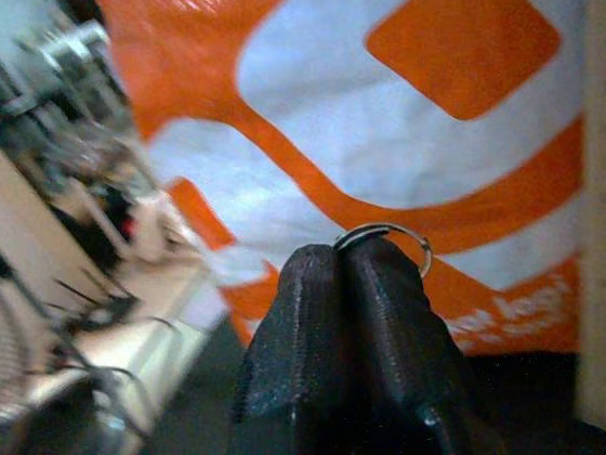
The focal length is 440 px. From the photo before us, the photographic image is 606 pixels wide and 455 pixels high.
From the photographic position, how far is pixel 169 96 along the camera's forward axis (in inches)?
9.79

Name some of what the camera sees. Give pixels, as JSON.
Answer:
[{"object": "small metal ring", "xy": [379, 226]}]

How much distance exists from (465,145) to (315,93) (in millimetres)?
71

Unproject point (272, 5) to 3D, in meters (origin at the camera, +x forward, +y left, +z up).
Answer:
(0.182, 0.013, 0.094)

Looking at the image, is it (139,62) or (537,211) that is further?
(139,62)

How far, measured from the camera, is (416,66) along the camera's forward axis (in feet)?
0.583

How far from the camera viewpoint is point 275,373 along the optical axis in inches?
2.40

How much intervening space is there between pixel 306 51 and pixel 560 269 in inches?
6.45

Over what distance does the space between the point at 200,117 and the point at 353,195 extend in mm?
97

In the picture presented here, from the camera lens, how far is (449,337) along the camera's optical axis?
0.226 feet

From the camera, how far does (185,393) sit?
39.7 centimetres

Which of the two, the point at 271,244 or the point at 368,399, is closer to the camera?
the point at 368,399

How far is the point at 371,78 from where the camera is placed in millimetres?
185

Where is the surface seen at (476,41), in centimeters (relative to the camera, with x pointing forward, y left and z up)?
(16.9, -6.8, 7.3)

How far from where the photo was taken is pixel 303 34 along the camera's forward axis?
184mm

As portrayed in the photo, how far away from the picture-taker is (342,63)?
0.609 ft

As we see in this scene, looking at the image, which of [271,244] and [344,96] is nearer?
[344,96]

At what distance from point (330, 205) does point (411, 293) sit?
0.527 ft
